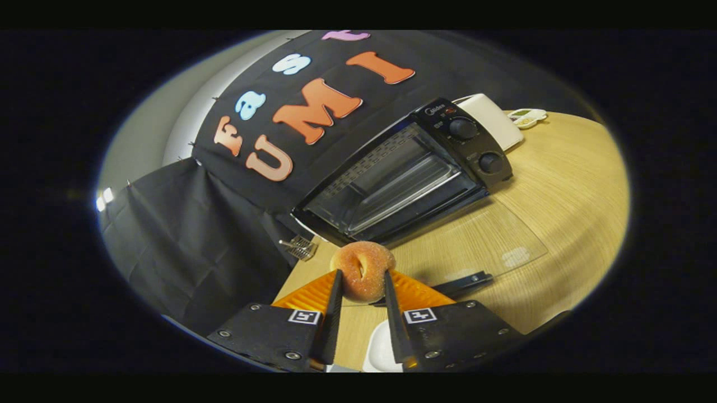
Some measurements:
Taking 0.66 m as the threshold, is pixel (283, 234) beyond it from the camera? Yes
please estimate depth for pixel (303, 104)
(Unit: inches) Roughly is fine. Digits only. 30
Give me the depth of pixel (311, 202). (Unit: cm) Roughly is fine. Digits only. 35
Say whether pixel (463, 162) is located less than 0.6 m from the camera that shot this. Yes
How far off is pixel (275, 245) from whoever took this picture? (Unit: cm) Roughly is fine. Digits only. 125
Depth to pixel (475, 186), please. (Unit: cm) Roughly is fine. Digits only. 24
